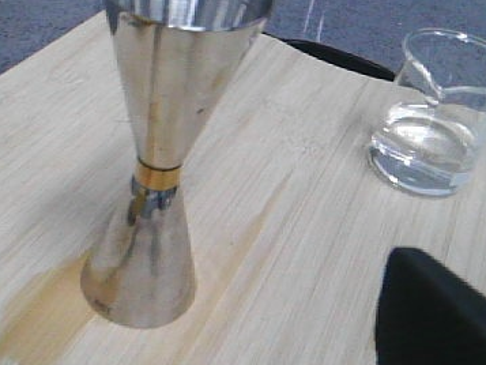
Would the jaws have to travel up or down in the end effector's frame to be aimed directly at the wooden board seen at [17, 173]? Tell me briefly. Go down.
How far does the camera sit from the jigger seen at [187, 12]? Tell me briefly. About 189 millimetres from the camera.
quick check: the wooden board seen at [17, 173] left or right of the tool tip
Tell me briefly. I'm going with left.
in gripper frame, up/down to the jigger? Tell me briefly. Target offset 28 millimetres up.
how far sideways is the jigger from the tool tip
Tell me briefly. From here, 5 millimetres right.
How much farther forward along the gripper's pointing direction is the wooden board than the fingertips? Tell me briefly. About 147 millimetres along the axis.
